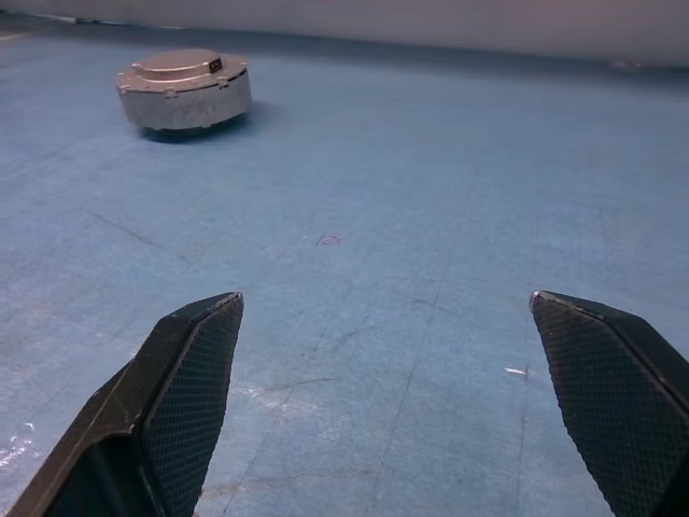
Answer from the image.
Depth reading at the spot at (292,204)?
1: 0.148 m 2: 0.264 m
2

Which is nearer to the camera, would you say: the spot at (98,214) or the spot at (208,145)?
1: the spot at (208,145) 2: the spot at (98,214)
2

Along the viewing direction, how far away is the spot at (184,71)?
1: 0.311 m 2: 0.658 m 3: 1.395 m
1

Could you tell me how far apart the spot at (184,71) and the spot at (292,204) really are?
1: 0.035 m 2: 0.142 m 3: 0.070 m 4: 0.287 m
2

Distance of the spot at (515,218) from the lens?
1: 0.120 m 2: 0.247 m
2

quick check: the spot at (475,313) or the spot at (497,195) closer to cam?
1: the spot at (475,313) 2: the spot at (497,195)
1

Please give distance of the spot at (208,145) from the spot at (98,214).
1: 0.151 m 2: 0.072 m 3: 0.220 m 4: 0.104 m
4

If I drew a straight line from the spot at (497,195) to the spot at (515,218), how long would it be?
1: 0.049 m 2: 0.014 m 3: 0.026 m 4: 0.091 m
3

